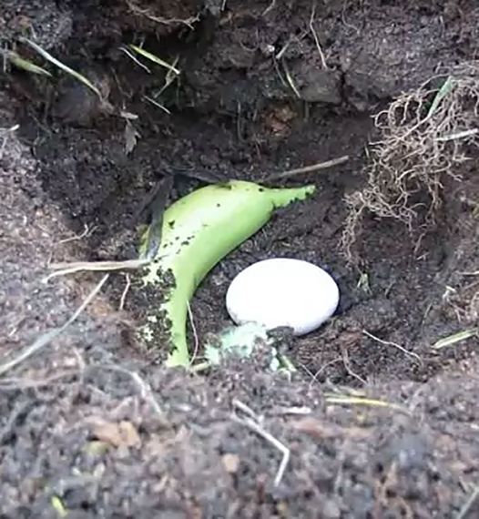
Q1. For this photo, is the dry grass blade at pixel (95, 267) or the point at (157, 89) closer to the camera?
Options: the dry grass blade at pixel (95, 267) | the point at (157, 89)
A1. the dry grass blade at pixel (95, 267)

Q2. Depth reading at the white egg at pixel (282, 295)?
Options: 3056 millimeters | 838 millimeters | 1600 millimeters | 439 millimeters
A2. 838 millimeters

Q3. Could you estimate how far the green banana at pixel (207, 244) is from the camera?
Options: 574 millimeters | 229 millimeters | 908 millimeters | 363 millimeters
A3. 908 millimeters

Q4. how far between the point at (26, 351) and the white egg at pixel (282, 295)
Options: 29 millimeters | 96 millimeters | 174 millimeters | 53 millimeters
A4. 174 millimeters

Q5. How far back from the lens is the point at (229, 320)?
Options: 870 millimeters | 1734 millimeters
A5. 870 millimeters

